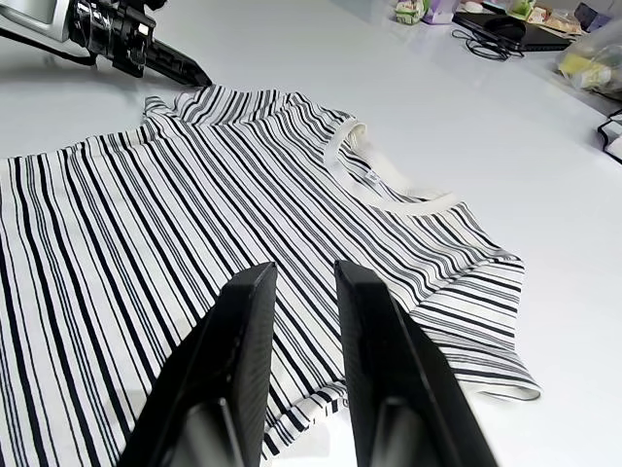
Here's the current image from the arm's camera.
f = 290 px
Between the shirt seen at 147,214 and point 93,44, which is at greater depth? Point 93,44 is the farther one.
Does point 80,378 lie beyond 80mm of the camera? yes
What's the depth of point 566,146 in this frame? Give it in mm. 431mm or so.
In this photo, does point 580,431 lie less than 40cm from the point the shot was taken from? yes
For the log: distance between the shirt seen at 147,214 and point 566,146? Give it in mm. It comes to 557mm.
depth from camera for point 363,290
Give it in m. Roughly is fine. It's about 0.08m away.
